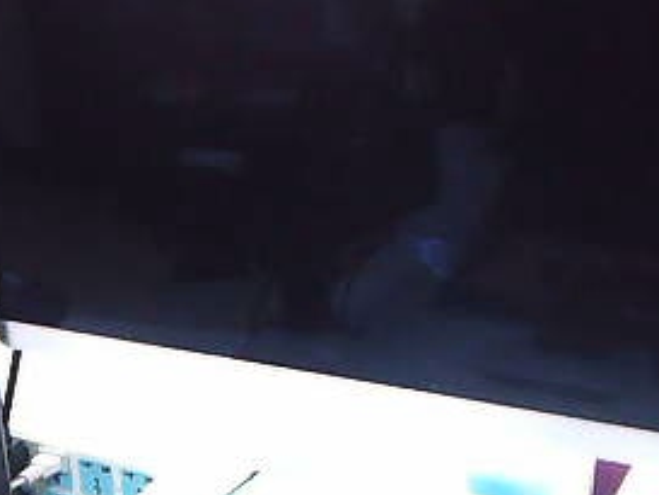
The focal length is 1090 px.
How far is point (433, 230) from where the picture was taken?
0.539 meters

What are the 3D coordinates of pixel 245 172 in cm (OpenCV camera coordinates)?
(-4.4, -3.9, 57.5)

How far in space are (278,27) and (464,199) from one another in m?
0.122

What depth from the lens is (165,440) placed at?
849 millimetres

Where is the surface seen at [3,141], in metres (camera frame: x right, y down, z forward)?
(-0.188, -0.062, 0.635)

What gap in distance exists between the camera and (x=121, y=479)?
82.4 centimetres

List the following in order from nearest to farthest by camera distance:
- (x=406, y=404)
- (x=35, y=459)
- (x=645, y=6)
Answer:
1. (x=645, y=6)
2. (x=406, y=404)
3. (x=35, y=459)

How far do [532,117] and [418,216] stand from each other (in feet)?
0.234

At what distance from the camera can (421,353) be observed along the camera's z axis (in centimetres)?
55.9

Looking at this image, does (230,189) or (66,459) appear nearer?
(230,189)

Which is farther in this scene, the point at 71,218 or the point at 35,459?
the point at 35,459

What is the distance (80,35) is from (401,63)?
0.181 m

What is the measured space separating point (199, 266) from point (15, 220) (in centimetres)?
12.6

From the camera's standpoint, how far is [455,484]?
667mm

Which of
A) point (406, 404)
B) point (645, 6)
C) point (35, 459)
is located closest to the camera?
point (645, 6)

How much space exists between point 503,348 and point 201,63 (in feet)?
0.683

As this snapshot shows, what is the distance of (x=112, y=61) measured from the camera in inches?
23.21

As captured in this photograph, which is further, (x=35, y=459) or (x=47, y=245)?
(x=35, y=459)

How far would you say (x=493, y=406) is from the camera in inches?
21.61

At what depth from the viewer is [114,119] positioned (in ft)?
1.965

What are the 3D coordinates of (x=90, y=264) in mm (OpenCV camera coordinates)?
(-139, 9, 633)

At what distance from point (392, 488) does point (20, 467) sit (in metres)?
0.287

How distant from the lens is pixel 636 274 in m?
0.504
